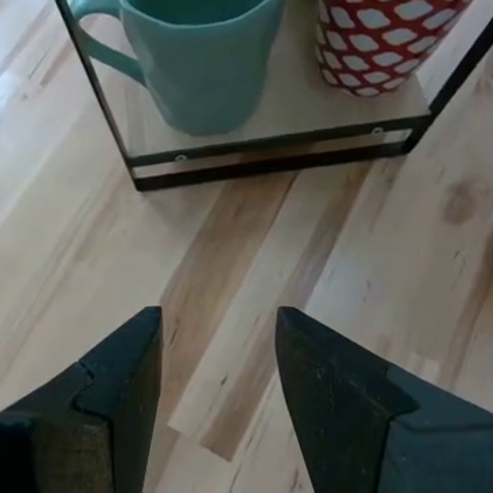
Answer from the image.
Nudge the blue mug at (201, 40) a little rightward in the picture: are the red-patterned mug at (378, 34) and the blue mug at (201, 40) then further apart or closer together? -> Closer together.
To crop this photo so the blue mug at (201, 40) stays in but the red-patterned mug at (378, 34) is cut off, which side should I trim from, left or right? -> Right.
